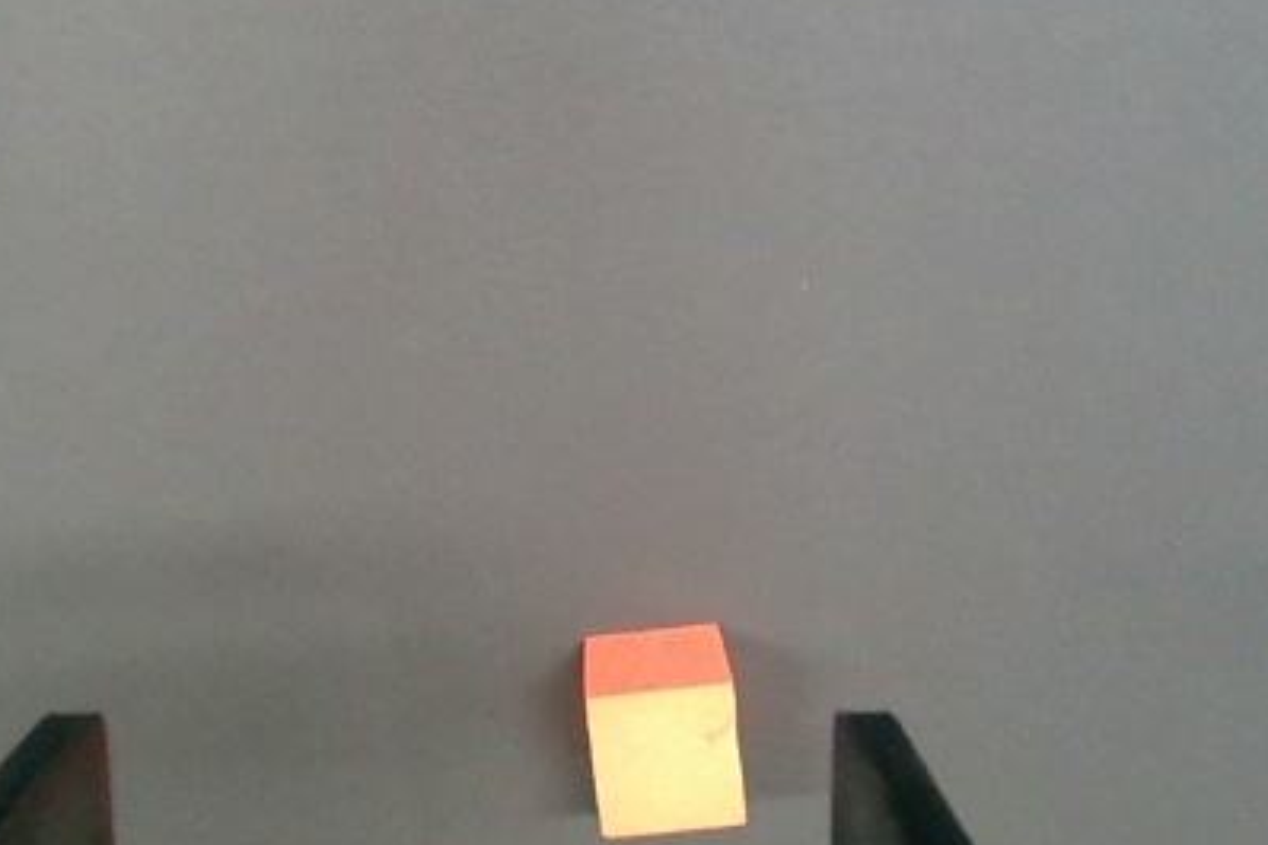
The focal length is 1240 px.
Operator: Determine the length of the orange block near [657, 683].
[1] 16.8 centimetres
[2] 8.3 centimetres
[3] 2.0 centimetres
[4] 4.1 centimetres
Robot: [2]
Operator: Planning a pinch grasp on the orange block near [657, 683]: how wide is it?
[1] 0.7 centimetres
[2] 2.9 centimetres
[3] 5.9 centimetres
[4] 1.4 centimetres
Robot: [3]
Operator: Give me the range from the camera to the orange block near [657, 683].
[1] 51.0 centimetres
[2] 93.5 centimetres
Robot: [1]
